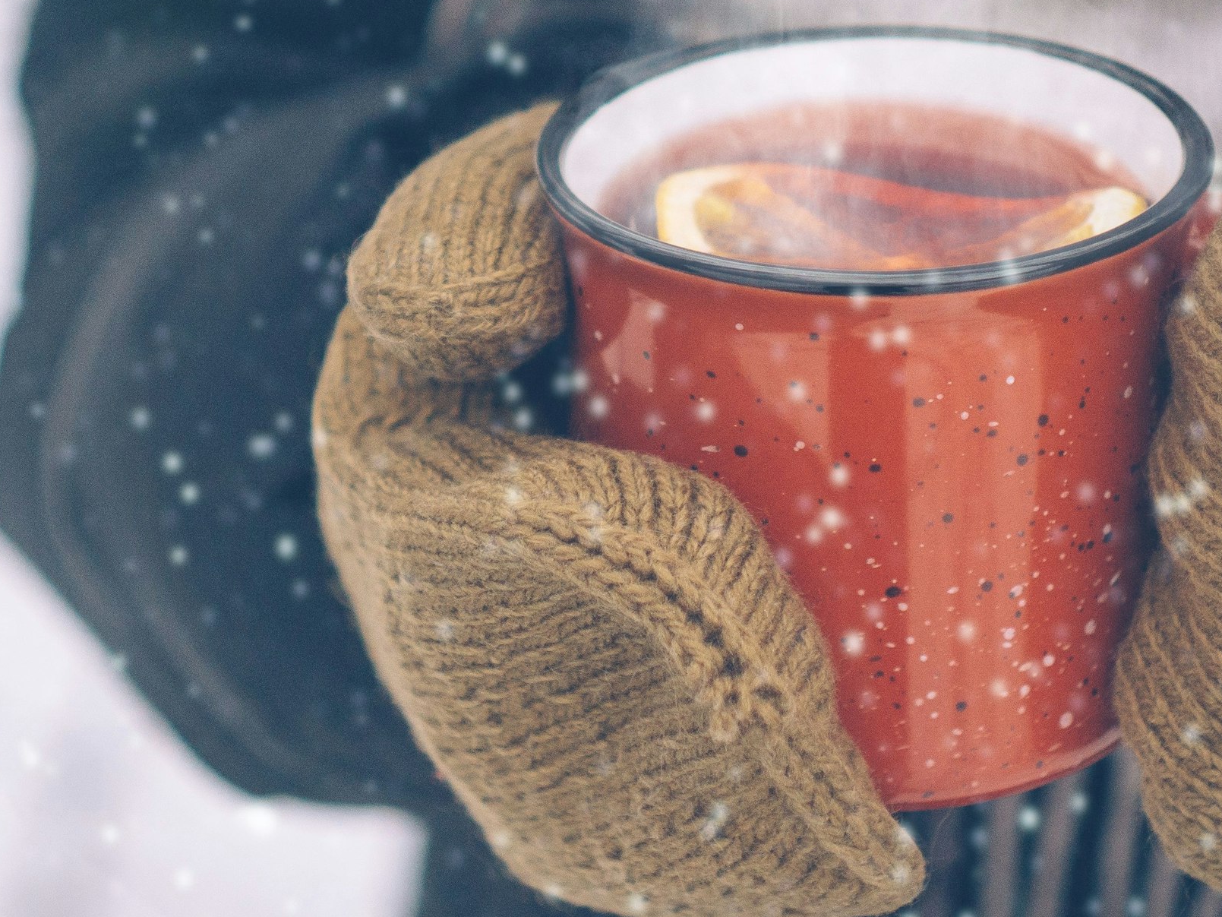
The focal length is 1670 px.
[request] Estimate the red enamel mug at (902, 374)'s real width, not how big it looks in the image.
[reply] About 8cm.
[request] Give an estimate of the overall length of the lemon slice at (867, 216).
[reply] About 7cm.
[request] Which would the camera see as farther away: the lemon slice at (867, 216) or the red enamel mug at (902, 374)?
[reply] The lemon slice.
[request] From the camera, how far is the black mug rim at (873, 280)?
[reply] About 19cm.
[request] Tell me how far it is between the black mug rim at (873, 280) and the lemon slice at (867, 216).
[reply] About 4cm.
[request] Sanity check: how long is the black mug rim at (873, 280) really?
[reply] About 8cm.
